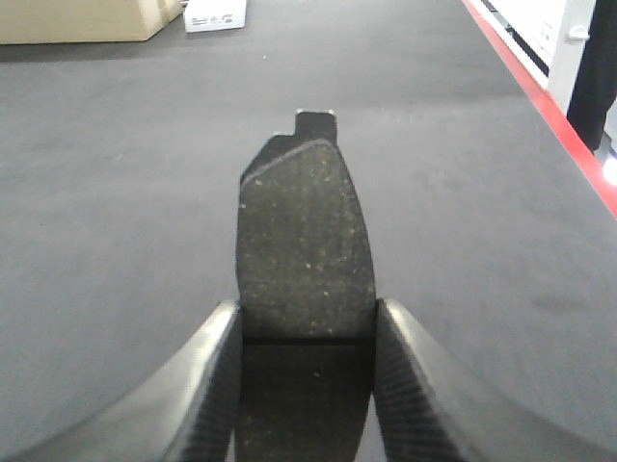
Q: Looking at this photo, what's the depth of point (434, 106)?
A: 73.4 centimetres
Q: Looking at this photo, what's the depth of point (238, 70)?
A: 91.7 centimetres
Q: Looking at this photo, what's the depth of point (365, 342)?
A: 12.4 centimetres
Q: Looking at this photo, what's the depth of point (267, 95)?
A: 81.6 centimetres
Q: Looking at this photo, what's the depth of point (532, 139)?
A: 63.0 centimetres
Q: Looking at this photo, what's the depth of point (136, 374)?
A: 39.0 centimetres
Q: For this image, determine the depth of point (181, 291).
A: 46.0 centimetres
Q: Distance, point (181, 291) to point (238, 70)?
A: 57.7 centimetres
